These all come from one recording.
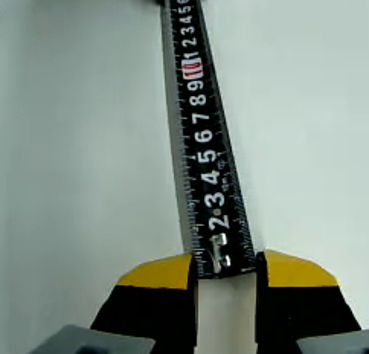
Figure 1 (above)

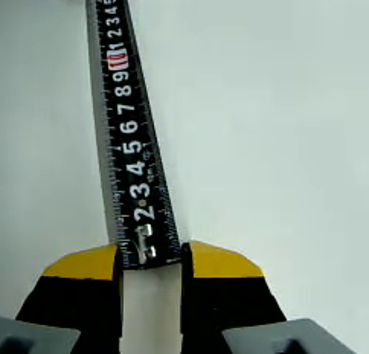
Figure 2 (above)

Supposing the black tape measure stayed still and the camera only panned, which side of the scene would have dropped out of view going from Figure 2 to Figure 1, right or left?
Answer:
right
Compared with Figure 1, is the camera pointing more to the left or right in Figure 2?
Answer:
right
